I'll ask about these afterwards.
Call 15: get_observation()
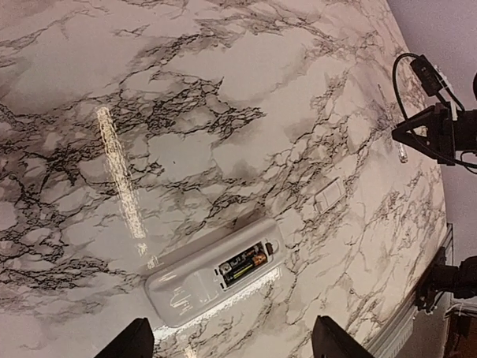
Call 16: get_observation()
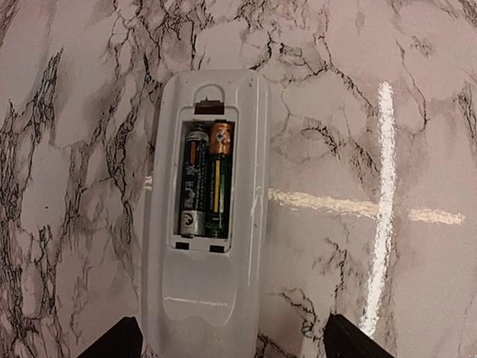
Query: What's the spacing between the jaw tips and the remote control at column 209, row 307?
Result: 1.3 centimeters
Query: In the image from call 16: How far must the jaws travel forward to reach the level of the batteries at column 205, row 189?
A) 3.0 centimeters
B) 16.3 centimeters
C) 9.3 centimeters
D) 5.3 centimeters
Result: A
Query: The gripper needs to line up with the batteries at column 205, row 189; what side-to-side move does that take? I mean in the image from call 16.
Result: Left by 1.0 centimeters
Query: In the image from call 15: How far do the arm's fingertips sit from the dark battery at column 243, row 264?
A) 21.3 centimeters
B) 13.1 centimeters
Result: B
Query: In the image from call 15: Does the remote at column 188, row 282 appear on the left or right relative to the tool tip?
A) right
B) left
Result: B
